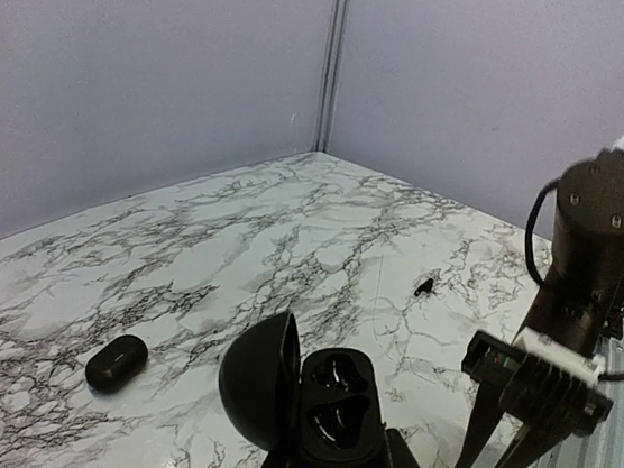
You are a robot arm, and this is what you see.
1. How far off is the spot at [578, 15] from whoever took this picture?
I'd estimate 52.5 centimeters.
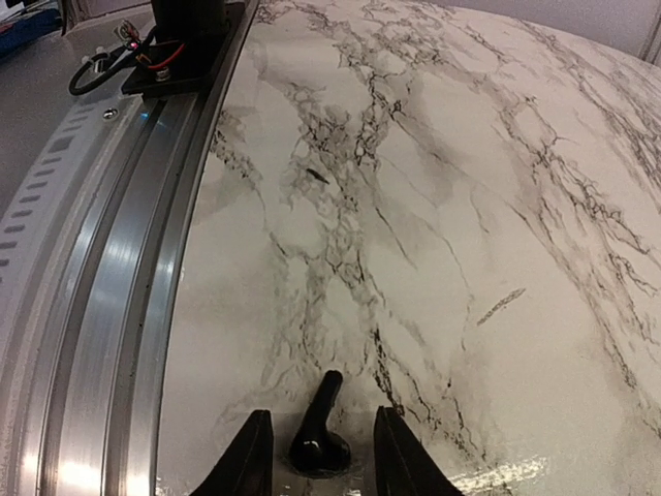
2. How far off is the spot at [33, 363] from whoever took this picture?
I'd estimate 10.4 centimeters.
